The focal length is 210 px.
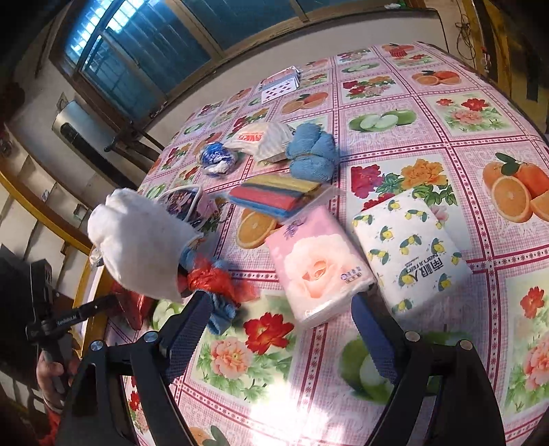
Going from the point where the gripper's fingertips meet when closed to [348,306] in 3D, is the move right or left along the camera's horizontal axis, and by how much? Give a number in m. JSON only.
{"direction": "right", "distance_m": 0.042}

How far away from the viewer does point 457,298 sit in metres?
0.094

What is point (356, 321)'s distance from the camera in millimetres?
100

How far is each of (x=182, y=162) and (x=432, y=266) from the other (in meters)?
0.524

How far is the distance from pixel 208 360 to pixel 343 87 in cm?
43.4

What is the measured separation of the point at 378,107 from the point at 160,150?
173.8 cm

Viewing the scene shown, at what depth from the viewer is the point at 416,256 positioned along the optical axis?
0.101m

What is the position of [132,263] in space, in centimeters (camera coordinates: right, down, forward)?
(-11.8, 2.2, 13.9)

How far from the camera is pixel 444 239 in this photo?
3.77 inches

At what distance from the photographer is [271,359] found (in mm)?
137

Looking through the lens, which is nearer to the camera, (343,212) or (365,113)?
(343,212)

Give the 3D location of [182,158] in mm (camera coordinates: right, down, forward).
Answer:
(-248, -198, 471)

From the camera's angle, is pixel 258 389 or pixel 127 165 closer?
pixel 258 389

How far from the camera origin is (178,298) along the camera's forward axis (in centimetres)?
16.0

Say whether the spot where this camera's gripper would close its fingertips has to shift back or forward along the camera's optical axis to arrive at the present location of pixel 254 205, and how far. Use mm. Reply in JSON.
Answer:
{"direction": "forward", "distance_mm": 57}

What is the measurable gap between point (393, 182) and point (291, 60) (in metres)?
1.262

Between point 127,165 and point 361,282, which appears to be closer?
point 361,282

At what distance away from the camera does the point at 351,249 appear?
0.128 m

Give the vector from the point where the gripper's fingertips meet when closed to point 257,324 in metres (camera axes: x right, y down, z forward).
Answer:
(-0.019, 0.034, 0.029)

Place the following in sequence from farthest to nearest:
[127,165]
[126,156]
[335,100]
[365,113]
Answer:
1. [127,165]
2. [126,156]
3. [335,100]
4. [365,113]

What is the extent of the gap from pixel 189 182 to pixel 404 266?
368 millimetres

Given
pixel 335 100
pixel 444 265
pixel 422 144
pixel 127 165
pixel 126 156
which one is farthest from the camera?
pixel 127 165

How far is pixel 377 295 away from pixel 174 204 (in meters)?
0.253

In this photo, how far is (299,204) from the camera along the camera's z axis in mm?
168

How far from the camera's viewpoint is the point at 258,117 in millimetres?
369

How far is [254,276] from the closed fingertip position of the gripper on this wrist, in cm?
6.0

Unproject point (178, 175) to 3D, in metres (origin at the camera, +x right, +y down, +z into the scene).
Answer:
(-0.231, -0.139, 0.425)
